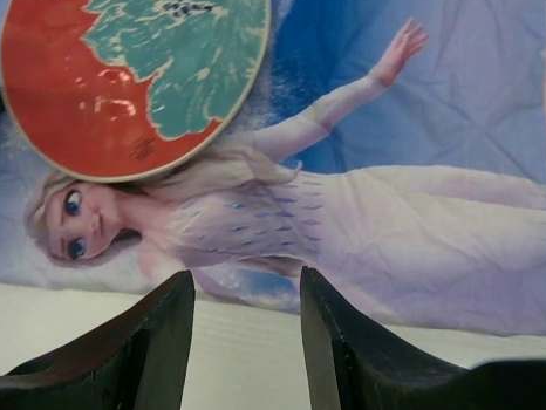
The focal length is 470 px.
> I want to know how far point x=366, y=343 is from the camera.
86 millimetres.
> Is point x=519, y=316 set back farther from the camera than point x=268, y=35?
No.
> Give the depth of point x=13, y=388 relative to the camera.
41 millimetres.
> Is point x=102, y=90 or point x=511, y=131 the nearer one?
Point x=511, y=131.
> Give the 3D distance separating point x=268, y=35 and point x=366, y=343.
263 millimetres.
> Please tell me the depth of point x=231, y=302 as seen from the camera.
310 millimetres.
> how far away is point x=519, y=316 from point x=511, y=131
109 millimetres.
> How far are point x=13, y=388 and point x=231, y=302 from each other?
273 millimetres.
